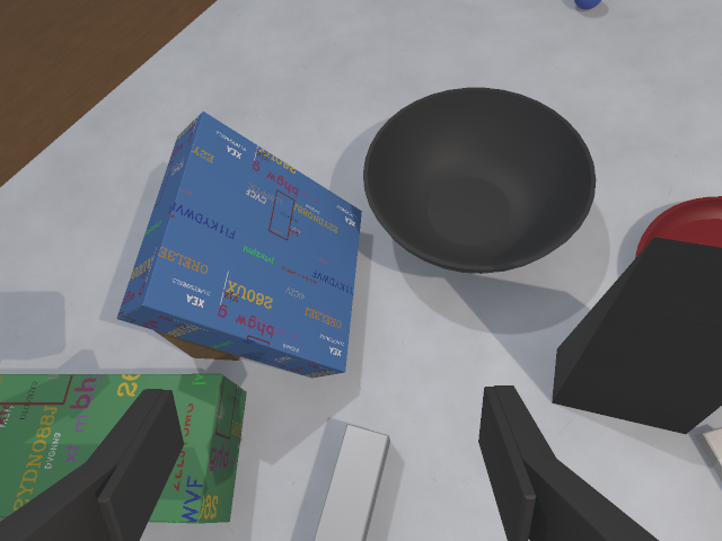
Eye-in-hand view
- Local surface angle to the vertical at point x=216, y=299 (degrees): 39°
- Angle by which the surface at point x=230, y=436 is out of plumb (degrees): 0°
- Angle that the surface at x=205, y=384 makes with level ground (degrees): 0°
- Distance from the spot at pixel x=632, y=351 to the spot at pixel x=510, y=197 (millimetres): 169 mm
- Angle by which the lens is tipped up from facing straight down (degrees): 27°
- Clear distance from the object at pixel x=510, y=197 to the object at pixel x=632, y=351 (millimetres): 46 mm
